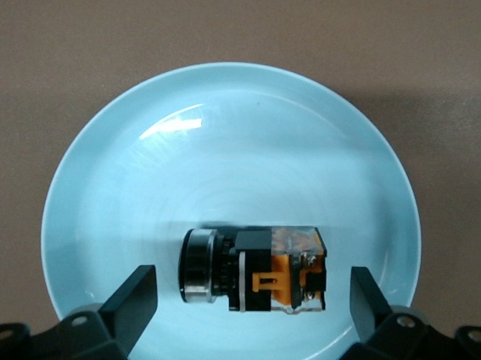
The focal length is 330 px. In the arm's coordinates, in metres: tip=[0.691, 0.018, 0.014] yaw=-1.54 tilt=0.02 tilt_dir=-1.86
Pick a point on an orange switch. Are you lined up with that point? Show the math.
Orange switch: at (255, 277)
Going straight down, the gripper lands at: (253, 284)
Offset right in the picture ≈ 0.002 m
Offset up in the picture ≈ 0.012 m
Picture right, in the arm's axes = (cos(yaw), sin(yaw)) = (cos(-1.54), sin(-1.54)) = (0.031, -1.000)
Picture up, in the arm's axes = (-sin(yaw), cos(yaw)) = (1.000, 0.031)
Move = offset right × picture right + offset up × picture up = 0.002 × (0.031, -1.000) + 0.012 × (1.000, 0.031) = (0.012, -0.002) m
Goal = tip + move = (0.691, 0.018) + (0.012, -0.002) = (0.703, 0.016) m
Distance to move = √(0.012² + (-0.002)²) = 0.012 m
Lined up (within 0.02 m)? 0.012 < 0.02, so yes
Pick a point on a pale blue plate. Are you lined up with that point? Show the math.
Pale blue plate: at (128, 174)
Going straight down, the gripper lands at: (253, 284)
Offset right in the picture ≈ -0.062 m
Offset up in the picture ≈ 0.056 m
Picture right, in the arm's axes = (cos(yaw), sin(yaw)) = (cos(-1.54), sin(-1.54)) = (0.031, -1.000)
Picture up, in the arm's axes = (-sin(yaw), cos(yaw)) = (1.000, 0.031)
Move = offset right × picture right + offset up × picture up = -0.062 × (0.031, -1.000) + 0.056 × (1.000, 0.031) = (0.054, 0.064) m
Goal = tip + move = (0.691, 0.018) + (0.054, 0.064) = (0.745, 0.082) m
Distance to move = √(0.054² + 0.064²) = 0.084 m
Lined up (within 0.02 m)? 0.084 ≥ 0.02, so no
